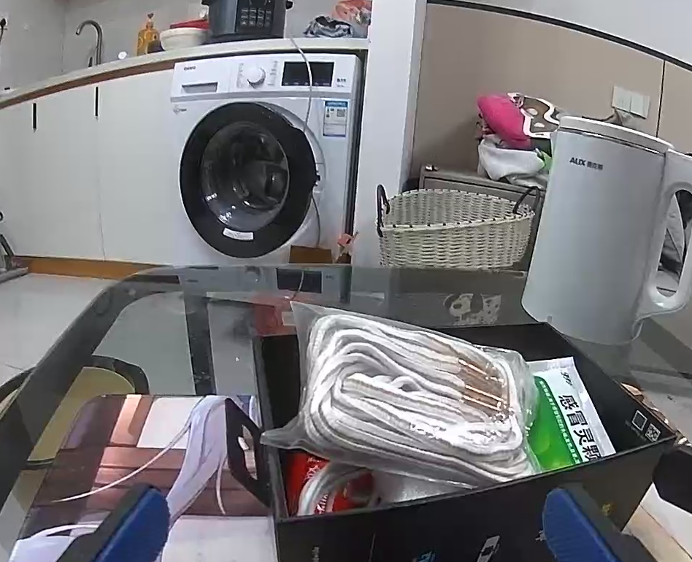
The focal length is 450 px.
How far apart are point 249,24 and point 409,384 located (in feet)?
4.806

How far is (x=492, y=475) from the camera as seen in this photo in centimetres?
14.4

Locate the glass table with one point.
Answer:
(155, 325)

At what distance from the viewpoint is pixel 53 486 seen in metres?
0.191

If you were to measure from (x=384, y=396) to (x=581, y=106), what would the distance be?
187.1cm

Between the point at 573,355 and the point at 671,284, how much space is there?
1.118 meters

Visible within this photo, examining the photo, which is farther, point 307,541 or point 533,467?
point 533,467

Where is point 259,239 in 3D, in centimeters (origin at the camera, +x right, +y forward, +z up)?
(-25.6, 131.7, 12.8)

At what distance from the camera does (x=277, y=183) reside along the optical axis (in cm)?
142.0

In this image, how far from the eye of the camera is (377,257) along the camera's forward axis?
4.567 ft

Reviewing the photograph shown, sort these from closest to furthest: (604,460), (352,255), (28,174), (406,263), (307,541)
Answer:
(307,541)
(604,460)
(406,263)
(352,255)
(28,174)

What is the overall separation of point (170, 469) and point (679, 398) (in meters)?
0.420

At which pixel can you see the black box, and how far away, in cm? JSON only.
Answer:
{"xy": [433, 552], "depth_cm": 13.5}

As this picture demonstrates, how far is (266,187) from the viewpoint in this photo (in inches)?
57.66

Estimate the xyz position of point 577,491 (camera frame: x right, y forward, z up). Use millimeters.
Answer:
(57, 91, -50)

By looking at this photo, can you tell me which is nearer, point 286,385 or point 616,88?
point 286,385

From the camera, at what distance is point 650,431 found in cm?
16.5

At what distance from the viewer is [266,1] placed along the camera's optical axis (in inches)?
49.80

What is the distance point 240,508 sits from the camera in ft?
0.648
